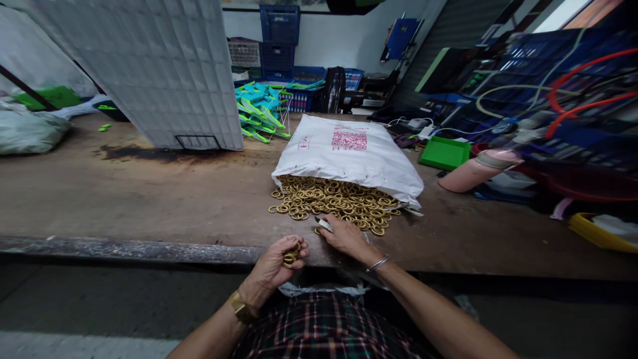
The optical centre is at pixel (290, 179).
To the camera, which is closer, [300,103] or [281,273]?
[281,273]

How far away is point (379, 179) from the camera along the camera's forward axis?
424 mm

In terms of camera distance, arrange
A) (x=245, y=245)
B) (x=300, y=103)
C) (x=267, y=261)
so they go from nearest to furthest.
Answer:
(x=267, y=261), (x=245, y=245), (x=300, y=103)

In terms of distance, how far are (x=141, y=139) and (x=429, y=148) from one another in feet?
4.36

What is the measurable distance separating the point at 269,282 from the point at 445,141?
100.4cm

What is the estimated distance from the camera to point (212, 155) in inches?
25.51

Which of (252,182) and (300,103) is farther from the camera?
(300,103)

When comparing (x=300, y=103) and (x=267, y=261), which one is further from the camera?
(x=300, y=103)

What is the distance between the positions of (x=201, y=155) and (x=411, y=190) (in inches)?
30.23

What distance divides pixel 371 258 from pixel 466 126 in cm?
114.7

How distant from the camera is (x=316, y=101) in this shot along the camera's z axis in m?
1.24

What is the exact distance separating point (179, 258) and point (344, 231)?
355mm

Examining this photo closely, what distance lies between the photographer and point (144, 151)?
0.66 meters

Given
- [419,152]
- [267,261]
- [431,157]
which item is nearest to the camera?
[267,261]

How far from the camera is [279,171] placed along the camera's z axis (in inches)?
17.17

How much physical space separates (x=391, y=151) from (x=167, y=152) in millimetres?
911

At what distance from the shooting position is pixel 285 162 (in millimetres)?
486

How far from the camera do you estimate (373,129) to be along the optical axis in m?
0.87

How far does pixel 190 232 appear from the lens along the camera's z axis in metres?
0.38

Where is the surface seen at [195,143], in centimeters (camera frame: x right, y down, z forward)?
(-39.4, -19.8, 64.4)

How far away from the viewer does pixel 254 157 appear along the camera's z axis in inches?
25.38

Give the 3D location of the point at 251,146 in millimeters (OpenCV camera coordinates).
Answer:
(-177, -192, 699)

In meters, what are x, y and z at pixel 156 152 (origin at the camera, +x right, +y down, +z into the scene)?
(-0.566, -0.148, 0.652)
